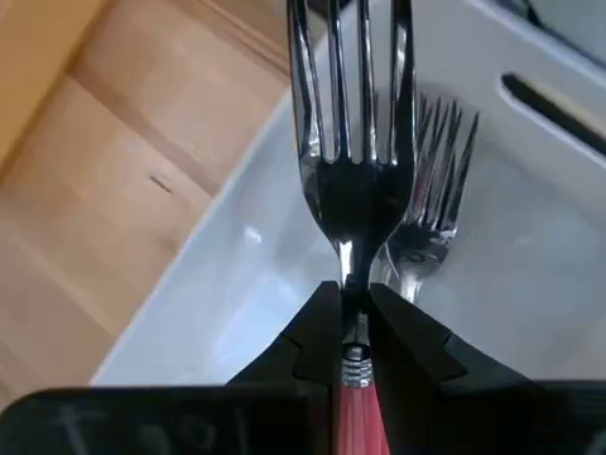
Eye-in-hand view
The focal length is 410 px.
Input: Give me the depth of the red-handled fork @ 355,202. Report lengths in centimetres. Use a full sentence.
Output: Seen from the camera, the red-handled fork @ 355,202 lies at a depth of 9.9 centimetres.
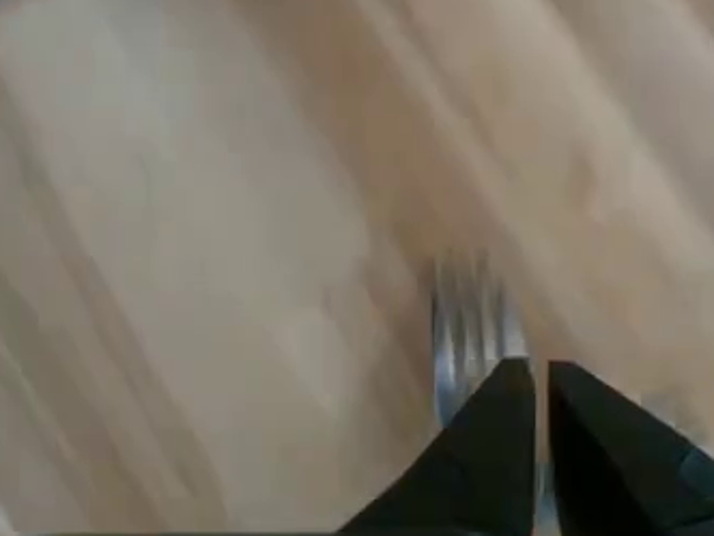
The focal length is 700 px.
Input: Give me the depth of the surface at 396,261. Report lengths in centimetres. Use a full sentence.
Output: Seen from the camera, the surface at 396,261 lies at a depth of 22.0 centimetres.
